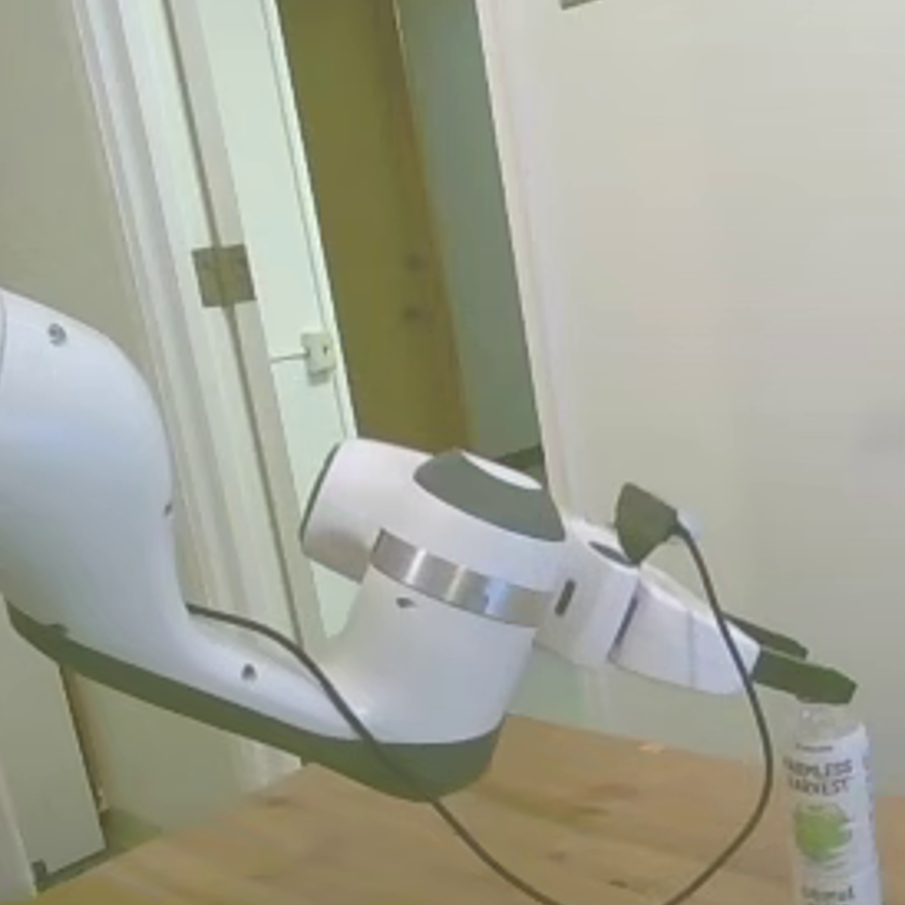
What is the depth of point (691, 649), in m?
0.730
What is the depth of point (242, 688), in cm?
59.9
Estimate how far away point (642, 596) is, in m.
0.730
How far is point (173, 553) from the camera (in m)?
0.556
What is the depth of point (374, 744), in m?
0.648
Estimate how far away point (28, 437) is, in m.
0.487
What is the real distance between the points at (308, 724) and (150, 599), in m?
0.110
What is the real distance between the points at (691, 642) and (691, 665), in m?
0.013
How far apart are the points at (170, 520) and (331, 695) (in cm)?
13.2
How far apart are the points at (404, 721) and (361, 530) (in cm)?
10.7
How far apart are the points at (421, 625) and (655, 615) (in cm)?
14.1
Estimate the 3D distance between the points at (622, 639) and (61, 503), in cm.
32.1
